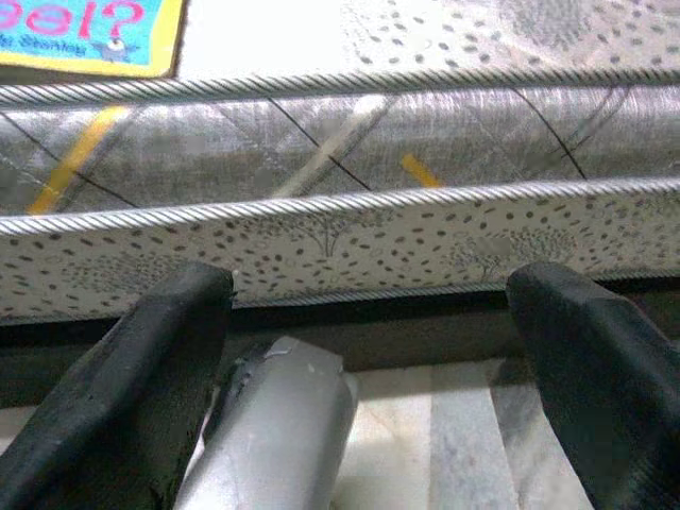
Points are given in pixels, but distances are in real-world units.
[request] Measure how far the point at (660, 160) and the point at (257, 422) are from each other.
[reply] 11.0 in.
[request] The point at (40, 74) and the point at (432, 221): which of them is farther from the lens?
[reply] The point at (432, 221).
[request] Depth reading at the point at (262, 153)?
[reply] 9.6 in.
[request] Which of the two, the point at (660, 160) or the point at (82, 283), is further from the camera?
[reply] The point at (82, 283).
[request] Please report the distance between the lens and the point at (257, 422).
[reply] 7.9 in.
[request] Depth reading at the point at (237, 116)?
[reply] 9.2 in.
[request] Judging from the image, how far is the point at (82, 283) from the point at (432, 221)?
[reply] 9.8 in.
